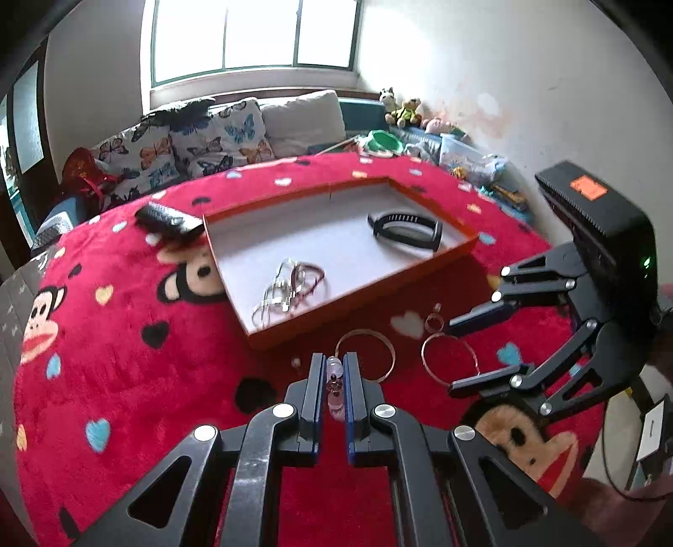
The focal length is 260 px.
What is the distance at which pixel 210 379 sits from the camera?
7.09 inches

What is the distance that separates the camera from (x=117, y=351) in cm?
17.7

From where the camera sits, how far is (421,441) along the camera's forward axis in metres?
0.065

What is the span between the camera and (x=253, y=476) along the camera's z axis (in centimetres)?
5.1

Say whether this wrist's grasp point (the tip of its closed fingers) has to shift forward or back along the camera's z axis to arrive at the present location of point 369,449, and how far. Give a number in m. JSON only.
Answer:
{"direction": "back", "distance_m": 0.062}

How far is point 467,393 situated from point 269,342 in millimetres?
151

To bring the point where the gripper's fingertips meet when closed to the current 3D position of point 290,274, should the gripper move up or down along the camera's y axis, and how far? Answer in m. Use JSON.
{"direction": "up", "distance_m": 0.053}

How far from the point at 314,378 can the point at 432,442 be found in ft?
0.175

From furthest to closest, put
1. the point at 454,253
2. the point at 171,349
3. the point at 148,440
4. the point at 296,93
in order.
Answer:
1. the point at 296,93
2. the point at 454,253
3. the point at 171,349
4. the point at 148,440

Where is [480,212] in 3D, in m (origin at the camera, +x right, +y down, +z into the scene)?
(0.274, -0.153, 0.424)

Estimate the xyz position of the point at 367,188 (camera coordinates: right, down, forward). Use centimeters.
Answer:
(4.8, -16.7, 38.9)

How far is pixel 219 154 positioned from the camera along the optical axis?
125.2cm

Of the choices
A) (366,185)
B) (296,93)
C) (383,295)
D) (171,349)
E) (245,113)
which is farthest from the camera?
(296,93)

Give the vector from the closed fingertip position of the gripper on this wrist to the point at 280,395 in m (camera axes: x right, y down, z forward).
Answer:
(-0.042, 0.042, 0.048)

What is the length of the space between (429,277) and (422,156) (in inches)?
61.00

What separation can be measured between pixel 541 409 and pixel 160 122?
1852mm

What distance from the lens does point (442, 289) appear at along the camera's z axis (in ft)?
0.877

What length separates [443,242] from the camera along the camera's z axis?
32.8cm

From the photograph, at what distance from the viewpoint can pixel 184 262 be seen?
26.8 centimetres

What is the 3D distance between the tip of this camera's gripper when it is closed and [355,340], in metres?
0.086

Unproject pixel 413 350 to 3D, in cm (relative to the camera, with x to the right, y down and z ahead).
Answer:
(6.6, 5.0, 21.2)

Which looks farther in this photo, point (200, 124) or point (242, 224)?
point (200, 124)

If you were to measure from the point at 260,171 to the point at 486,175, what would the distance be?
1.487 m

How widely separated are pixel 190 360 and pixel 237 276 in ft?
0.324

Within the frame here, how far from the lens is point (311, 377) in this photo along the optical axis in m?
0.103

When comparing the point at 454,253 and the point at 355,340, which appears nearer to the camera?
the point at 355,340

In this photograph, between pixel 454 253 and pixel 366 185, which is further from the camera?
pixel 366 185
